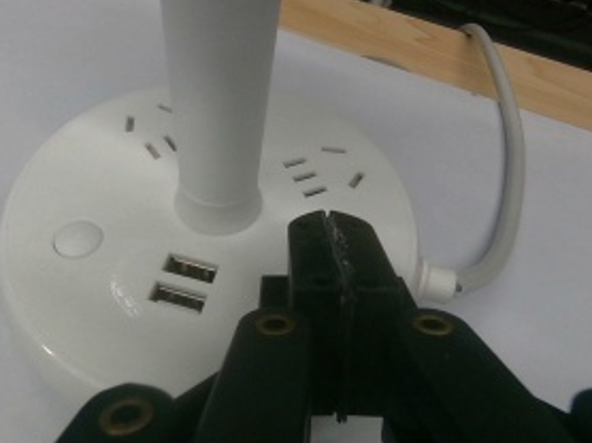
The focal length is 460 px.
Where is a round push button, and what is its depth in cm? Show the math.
Position in the image: (77, 239)
Edge pixels: (54, 238), (103, 238)
Size in pixels = 103 - 54 = 49 px
Actual size ≈ 1.2 cm
Distance = focal length * actual size / size in pixels = 460 * 1.2 / 49 = 11.3 cm
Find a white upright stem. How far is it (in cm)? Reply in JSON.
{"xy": [218, 101], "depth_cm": 9.5}
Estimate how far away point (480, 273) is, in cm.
14.7
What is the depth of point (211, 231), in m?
0.12
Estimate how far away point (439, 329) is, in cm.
7.3
